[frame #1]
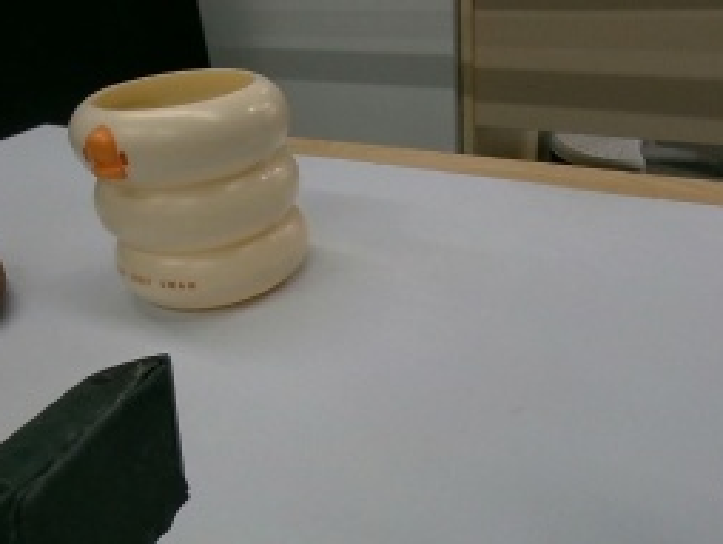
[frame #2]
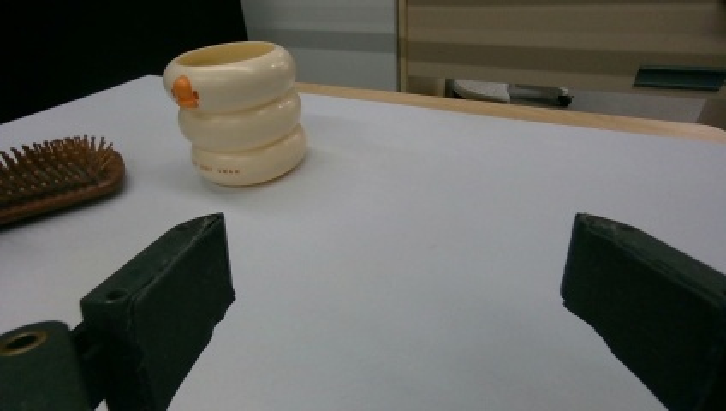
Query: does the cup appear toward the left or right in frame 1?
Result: Left.
